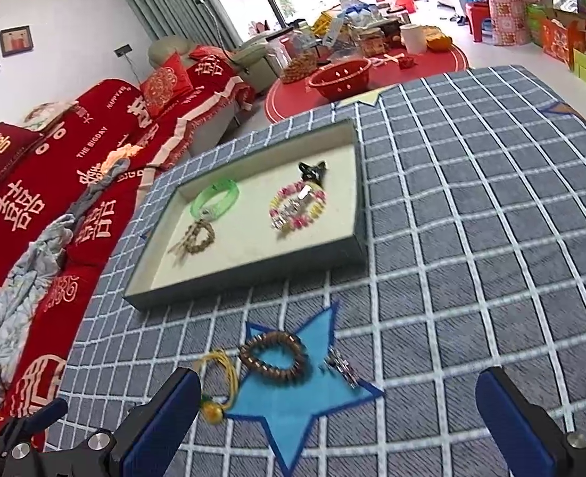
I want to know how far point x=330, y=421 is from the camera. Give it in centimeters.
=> The depth is 19.1 cm.
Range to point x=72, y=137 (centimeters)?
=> 157.2 cm.
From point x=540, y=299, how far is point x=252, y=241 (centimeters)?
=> roughly 28.0 cm
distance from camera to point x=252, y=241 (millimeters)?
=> I'd estimate 354 mm.
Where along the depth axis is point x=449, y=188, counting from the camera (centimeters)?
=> That's 28.0 cm.
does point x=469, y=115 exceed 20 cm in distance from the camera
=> Yes.
